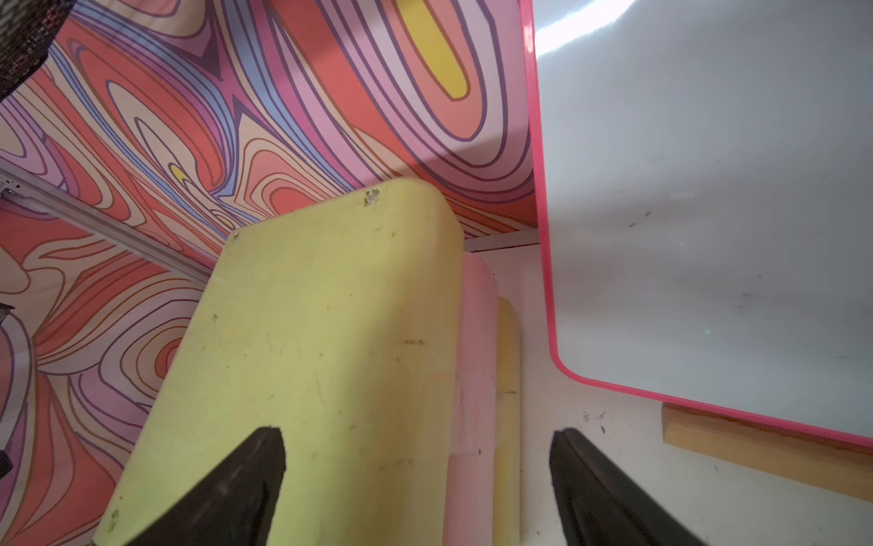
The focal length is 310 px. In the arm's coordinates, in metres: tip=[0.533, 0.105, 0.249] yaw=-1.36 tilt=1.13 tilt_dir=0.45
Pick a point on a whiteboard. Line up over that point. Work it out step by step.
Whiteboard: at (701, 131)
Spot straight below the gripper: (444, 453)
Offset right in the picture ≈ 0.128 m
Offset up in the picture ≈ 0.124 m
Picture right, in the arm's axes = (cos(yaw), sin(yaw)) = (cos(-1.36), sin(-1.36)) = (0.209, -0.978)
Picture up, in the arm's axes = (-sin(yaw), cos(yaw)) = (0.978, 0.209)
Move = offset right · picture right + offset up · picture up = 0.128 · (0.209, -0.978) + 0.124 · (0.978, 0.209) = (0.148, -0.099) m
New position = tip + move = (0.533, 0.105) + (0.148, -0.099) = (0.681, 0.006) m
Distance to move = √(0.148² + (-0.099)²) = 0.178 m
Already lined up (within 0.02 m)? 0.178 ≥ 0.02, so no
